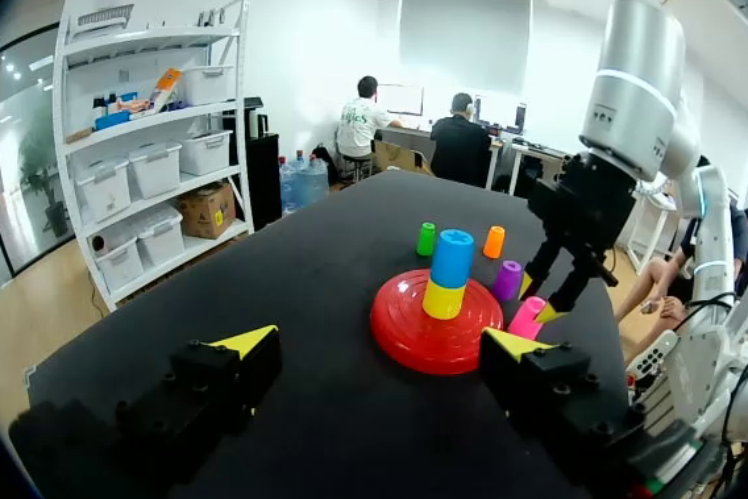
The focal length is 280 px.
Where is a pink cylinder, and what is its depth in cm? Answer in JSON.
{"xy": [522, 325], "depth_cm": 29.0}
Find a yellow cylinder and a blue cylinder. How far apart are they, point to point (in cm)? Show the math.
Yellow cylinder: at (443, 302), depth ≈ 30.5 cm
Blue cylinder: at (454, 246), depth ≈ 28.1 cm
Offset in the image plane ≈ 6.5 cm
Depth offset = 30.5 − 28.1 = 2.4 cm
Total distance = √(offset in the image plane² + depth offset²) = √(6.5² + 2.4²) = 6.9 cm
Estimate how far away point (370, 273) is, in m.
0.43
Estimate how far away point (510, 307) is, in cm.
37.1
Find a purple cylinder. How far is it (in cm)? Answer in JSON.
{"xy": [507, 283], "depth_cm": 37.2}
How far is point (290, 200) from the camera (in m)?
2.18
